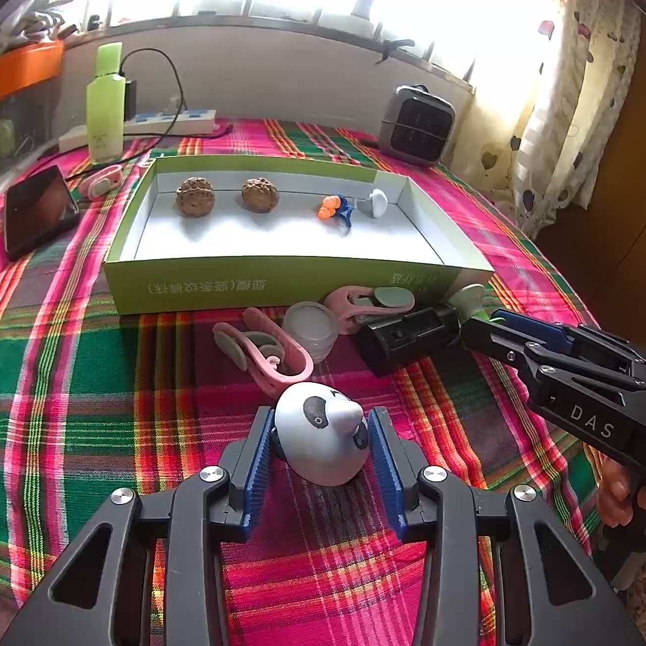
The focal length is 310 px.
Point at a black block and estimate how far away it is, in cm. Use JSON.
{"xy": [411, 336], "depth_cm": 15.1}
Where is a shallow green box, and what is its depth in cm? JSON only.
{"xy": [272, 286], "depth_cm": 15.2}
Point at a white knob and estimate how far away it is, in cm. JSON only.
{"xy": [376, 201], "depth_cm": 24.4}
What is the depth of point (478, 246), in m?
0.288
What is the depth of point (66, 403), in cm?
10.4
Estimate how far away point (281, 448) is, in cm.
10.9
